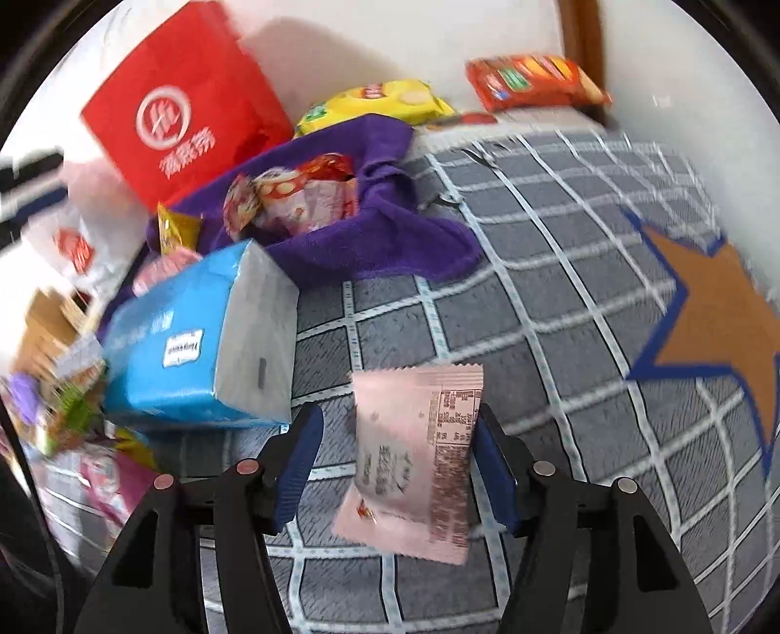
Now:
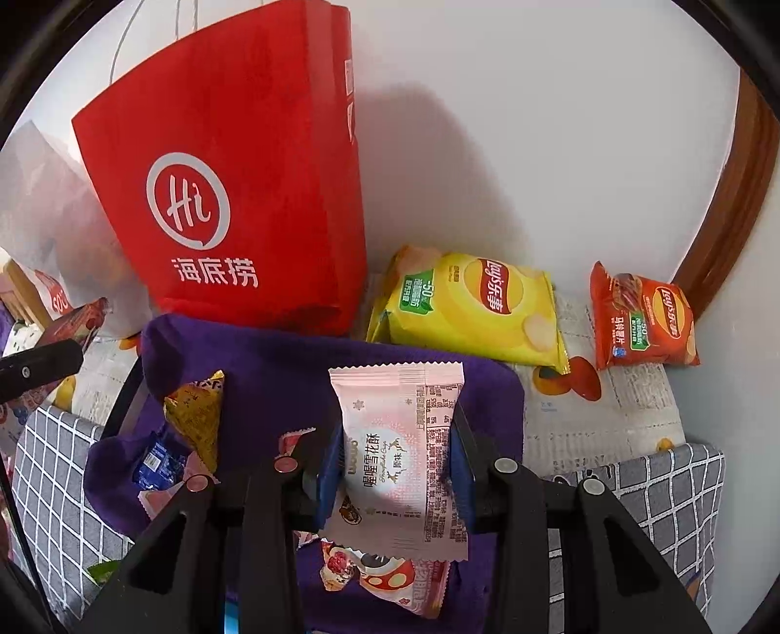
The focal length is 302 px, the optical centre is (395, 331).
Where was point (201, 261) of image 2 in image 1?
[178, 151]
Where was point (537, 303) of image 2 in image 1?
[409, 87]
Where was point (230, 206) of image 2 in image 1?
[188, 102]
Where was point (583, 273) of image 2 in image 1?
[460, 76]
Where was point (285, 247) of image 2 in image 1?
[222, 108]
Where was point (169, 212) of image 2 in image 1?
[153, 131]
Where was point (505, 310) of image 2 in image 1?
[382, 96]
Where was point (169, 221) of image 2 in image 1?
[154, 136]
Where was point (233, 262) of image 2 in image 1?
[197, 137]
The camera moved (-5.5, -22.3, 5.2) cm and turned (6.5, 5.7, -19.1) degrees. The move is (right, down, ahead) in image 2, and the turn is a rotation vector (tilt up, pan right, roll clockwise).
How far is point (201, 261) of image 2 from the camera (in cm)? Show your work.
Same point in image 1: (178, 151)
Lens distortion: too large to triangulate
Depth ≈ 20.3 cm
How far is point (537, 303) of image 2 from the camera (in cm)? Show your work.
Same point in image 1: (409, 87)
Lens distortion: too large to triangulate
Depth ≈ 26.5 cm
